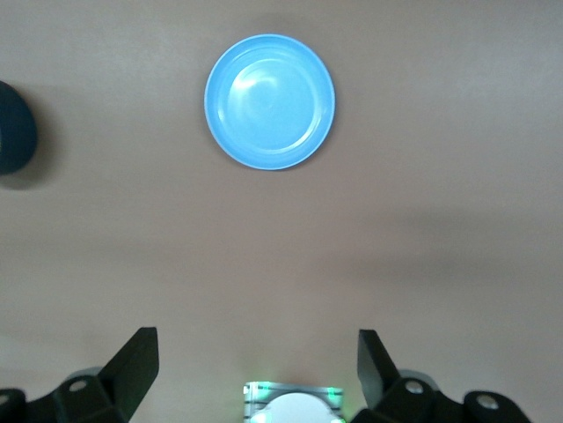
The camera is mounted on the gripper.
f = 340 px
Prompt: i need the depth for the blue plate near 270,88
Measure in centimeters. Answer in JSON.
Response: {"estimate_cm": 52.9}

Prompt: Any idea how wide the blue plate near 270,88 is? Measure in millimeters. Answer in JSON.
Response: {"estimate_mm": 198}

